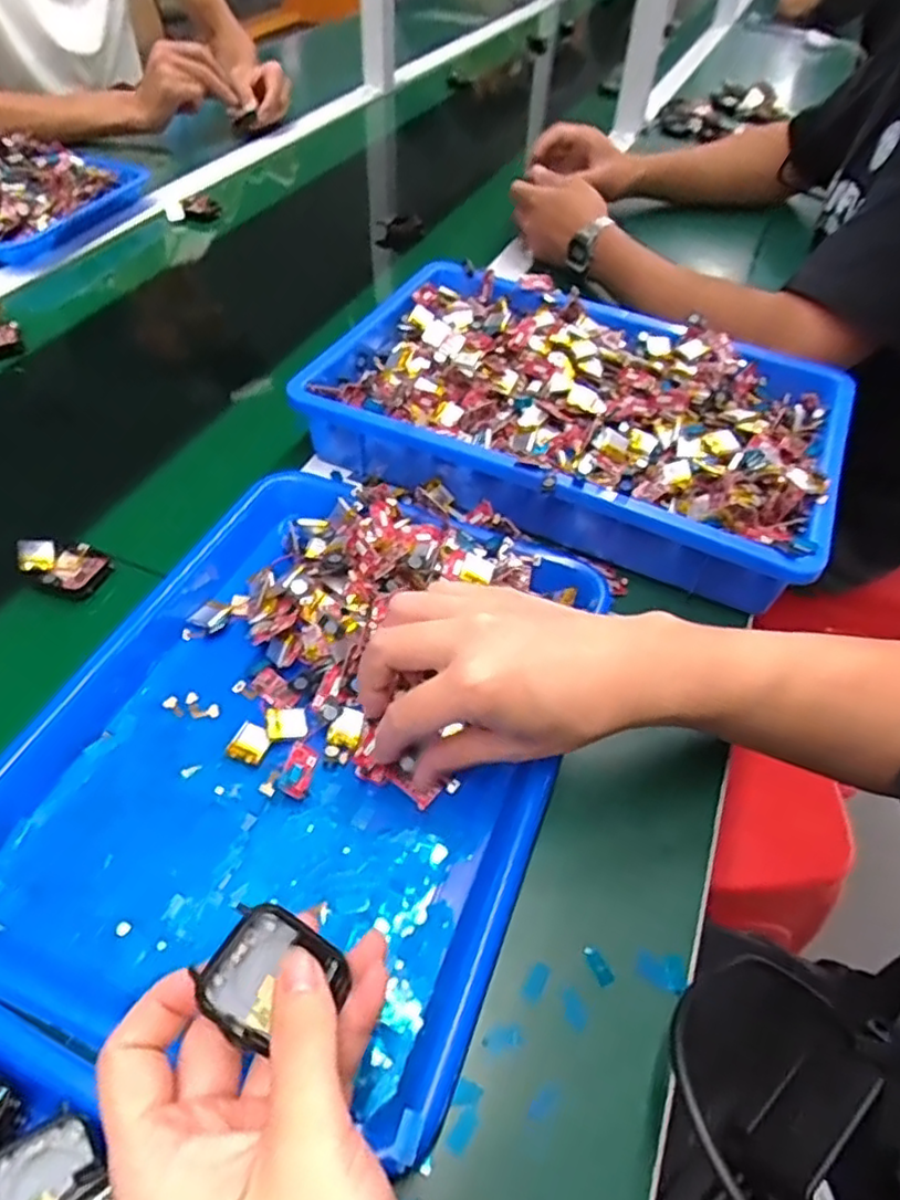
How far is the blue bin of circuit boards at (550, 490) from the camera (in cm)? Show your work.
Edge pixels: (285, 386), (828, 554)
Physical size ≈ 44.1 cm
Size in the image = √((828 - 285)² + (554 - 386)²) = 568 px
Focal length ≈ 710 px
Distance = focal length × physical size / size in the image = 710 × 44.1 / 568 = 55.1 cm
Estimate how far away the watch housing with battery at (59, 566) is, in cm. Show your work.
Edge pixels: (16, 557), (113, 569)
Physical size ≈ 6.4 cm
Size in the image = √((113 - 16)² + (569 - 557)²) = 98 px
Distance = focal length × physical size / size in the image = 710 × 6.4 / 98 = 46.4 cm
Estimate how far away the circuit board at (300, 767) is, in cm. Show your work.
Edge pixels: (308, 745), (288, 797)
Physical size ≈ 2.9 cm
Size in the image = √((308 - 288)² + (797 - 745)²) = 56 px
Distance = focal length × physical size / size in the image = 710 × 2.9 / 56 = 36.8 cm
